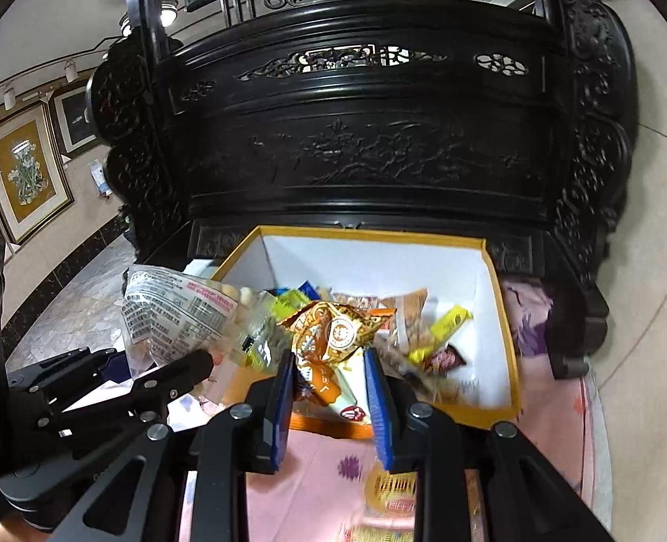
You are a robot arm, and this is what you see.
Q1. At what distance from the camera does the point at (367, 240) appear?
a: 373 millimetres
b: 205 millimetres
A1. a: 373 millimetres

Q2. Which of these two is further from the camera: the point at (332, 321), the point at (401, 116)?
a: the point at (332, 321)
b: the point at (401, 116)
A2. b: the point at (401, 116)

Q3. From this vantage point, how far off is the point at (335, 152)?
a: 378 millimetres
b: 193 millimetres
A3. a: 378 millimetres

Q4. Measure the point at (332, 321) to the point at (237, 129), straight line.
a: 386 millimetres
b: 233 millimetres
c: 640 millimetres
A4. a: 386 millimetres

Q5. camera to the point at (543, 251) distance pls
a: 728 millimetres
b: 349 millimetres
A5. b: 349 millimetres

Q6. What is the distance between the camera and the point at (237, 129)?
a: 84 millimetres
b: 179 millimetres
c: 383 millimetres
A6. c: 383 millimetres

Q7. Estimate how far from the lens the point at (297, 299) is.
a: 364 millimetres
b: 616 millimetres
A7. a: 364 millimetres

